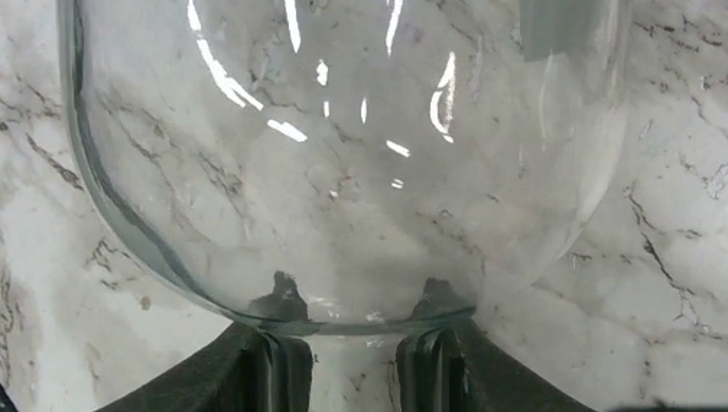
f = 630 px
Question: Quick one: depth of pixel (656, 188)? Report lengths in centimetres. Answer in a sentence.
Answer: Measured from the camera, pixel (656, 188) is 15.2 centimetres away.

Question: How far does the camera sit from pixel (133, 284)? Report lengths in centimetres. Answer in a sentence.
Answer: Pixel (133, 284) appears at a camera distance of 21.1 centimetres.

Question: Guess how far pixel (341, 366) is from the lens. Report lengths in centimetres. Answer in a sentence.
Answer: Pixel (341, 366) lies at roughly 18.2 centimetres from the camera.

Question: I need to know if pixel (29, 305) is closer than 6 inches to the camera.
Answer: no

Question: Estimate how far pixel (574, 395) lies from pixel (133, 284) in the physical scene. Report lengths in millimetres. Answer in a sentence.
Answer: The vector from pixel (133, 284) to pixel (574, 395) has a length of 143 millimetres.

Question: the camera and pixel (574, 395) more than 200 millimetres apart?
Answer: no

